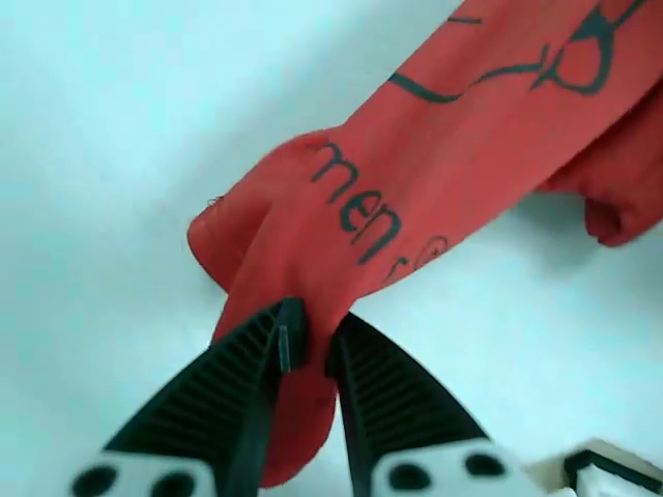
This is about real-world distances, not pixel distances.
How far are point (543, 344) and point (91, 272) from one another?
0.800 feet

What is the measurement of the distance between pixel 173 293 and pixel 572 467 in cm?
24.4

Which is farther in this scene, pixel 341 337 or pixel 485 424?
pixel 485 424

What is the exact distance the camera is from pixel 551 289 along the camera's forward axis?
0.238 meters

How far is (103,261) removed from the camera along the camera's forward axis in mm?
254

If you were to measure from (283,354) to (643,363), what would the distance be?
22.2 cm

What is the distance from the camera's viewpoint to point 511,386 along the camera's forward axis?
0.840 feet

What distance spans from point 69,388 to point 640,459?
1.101 ft

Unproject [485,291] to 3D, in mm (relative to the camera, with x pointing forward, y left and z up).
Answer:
(239, -83, -25)

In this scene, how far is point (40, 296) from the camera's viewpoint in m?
0.265

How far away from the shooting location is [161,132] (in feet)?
0.769

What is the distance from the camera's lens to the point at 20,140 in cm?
24.0

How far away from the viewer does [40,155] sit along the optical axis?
24.2 cm

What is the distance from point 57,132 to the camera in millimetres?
239

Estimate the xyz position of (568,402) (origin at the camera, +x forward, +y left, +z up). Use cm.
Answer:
(25.7, -13.4, -8.7)

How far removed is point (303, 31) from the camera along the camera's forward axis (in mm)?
216

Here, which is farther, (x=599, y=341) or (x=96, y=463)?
(x=599, y=341)

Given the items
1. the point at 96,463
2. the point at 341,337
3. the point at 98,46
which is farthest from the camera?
the point at 98,46

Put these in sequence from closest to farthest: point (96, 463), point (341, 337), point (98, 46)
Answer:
1. point (96, 463)
2. point (341, 337)
3. point (98, 46)

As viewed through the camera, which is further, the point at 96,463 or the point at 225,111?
the point at 225,111

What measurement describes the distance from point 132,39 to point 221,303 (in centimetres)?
13.6

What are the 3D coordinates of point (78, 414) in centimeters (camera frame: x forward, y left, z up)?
(29.2, 14.9, -10.6)

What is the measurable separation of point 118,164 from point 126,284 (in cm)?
6.4
